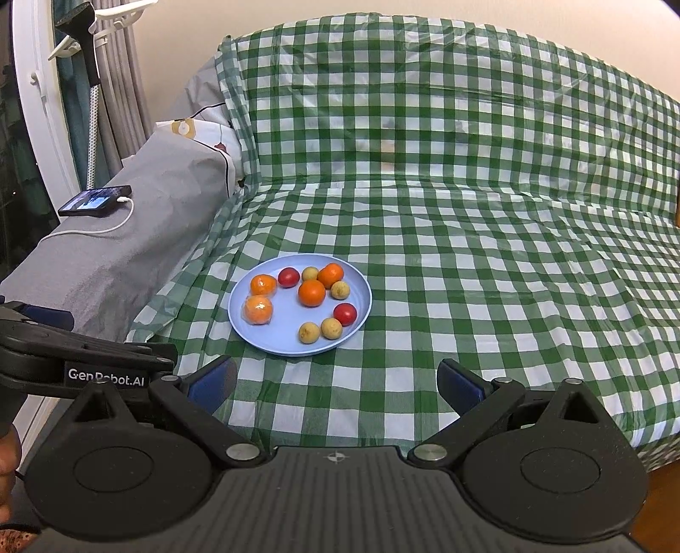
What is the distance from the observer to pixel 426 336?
0.396 m

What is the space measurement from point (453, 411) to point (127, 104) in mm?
1208

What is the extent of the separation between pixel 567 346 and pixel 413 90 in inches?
24.29

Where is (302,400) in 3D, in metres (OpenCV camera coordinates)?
(-0.039, 0.129, 0.337)

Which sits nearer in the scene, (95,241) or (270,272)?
(95,241)

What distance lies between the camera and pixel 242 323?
41.3 cm

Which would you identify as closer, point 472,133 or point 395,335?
point 395,335

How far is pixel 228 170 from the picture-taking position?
650 millimetres

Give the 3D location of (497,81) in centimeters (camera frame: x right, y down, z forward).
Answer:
(38.4, -48.7, 57.7)

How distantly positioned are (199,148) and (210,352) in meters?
0.441

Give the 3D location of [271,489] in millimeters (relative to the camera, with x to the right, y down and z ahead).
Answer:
(-11, 35, 46)

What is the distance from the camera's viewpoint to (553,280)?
0.462 meters

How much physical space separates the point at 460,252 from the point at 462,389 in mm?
462

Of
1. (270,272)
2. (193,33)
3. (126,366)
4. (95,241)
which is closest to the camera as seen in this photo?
(126,366)

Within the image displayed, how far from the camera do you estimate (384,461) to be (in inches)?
2.15

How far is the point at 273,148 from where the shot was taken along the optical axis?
0.719 meters

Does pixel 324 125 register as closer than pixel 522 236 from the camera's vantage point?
No

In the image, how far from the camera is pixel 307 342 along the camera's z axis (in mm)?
388

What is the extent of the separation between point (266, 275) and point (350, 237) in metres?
0.190

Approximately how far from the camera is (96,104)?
560 millimetres

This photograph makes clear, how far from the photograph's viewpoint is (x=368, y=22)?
1.837 ft

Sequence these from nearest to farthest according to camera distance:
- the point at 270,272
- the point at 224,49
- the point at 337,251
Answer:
the point at 270,272 → the point at 337,251 → the point at 224,49

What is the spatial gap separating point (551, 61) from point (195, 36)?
1045mm
